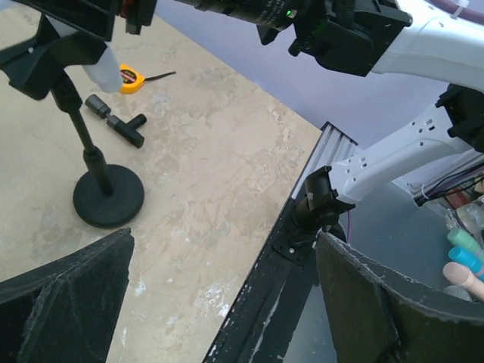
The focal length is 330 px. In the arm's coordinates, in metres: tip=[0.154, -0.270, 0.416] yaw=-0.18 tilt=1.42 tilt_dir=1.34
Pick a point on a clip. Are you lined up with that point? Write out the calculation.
Clip: pixel (44, 57)
Where the gripper would land if lowered vertically: (146, 342)
Error right in the picture ≈ -0.133 m
Error up in the picture ≈ 0.161 m
Picture right, in the arm's axes = (cos(yaw), sin(yaw)) = (cos(-0.18), sin(-0.18)) = (0.984, -0.179)
Picture up, in the arm's axes = (-sin(yaw), cos(yaw)) = (0.179, 0.984)
Move = error right × picture right + error up × picture up = -0.133 × (0.984, -0.179) + 0.161 × (0.179, 0.984) = (-0.102, 0.182) m
Target = tip + move = (0.154, -0.270) + (-0.102, 0.182) = (0.052, -0.088) m
Distance to move = √((-0.102)² + 0.182²) = 0.209 m
Lined up (within 0.02 m)? 0.209 ≥ 0.02, so no
